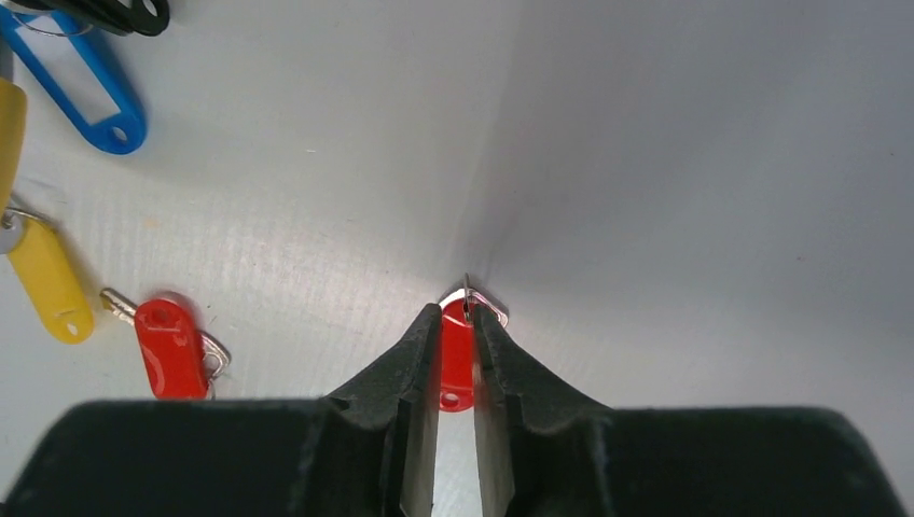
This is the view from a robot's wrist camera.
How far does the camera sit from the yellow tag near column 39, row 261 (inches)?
Maybe 6.4 in.
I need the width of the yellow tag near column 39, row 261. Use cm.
Roughly 1.9 cm.
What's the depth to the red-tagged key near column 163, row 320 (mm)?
About 171 mm from the camera.
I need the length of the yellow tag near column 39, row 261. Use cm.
Maybe 4.4 cm.
